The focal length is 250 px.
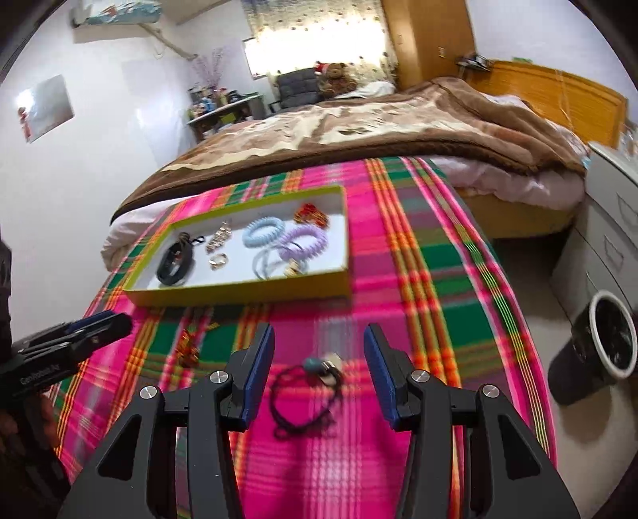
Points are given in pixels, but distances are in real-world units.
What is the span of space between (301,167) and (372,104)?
3.543 ft

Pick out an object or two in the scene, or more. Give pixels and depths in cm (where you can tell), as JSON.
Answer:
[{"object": "tray", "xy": [239, 293], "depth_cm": 20.9}, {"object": "hair tie", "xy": [304, 389]}]

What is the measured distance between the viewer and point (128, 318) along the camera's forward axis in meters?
0.144

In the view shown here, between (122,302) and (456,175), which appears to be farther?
(456,175)

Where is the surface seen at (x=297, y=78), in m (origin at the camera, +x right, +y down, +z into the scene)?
(-0.200, -1.892, 1.912)

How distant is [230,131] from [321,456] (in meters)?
1.716

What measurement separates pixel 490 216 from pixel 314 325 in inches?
23.67

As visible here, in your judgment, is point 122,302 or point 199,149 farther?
point 199,149

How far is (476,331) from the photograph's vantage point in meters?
0.153

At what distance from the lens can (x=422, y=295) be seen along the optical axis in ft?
0.619

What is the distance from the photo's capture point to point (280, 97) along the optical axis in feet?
6.779

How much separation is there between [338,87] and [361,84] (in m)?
0.247

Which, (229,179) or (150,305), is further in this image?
(229,179)

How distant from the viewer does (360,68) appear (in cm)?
185.8

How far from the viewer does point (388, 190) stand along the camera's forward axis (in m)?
0.315

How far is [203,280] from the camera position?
262mm

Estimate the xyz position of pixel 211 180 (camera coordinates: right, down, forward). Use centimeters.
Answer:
(-29.0, -23.8, 59.6)

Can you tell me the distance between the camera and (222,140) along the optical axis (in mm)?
1131
